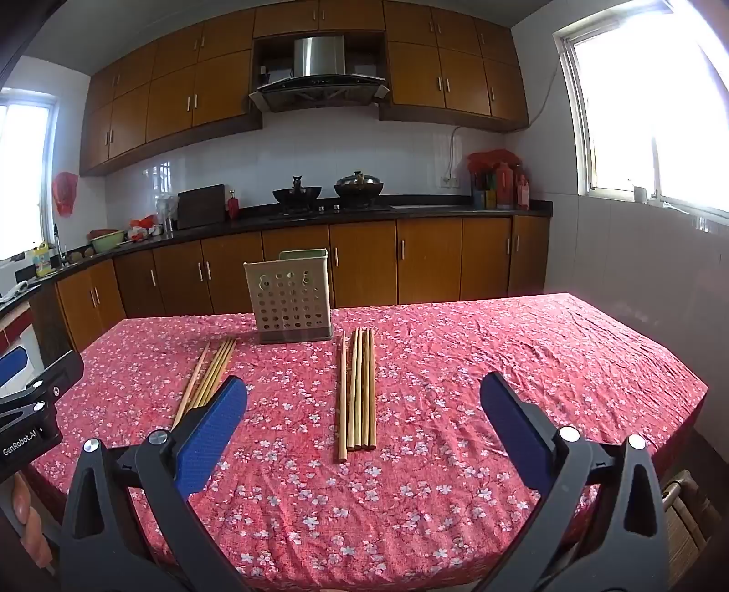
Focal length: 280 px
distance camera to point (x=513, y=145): 187 centimeters.
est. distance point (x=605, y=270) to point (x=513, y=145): 131 centimeters.
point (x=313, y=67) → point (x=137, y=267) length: 173 centimeters.
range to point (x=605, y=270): 120 centimeters.
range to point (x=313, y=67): 137 centimeters.
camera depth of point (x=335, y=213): 155 centimeters.
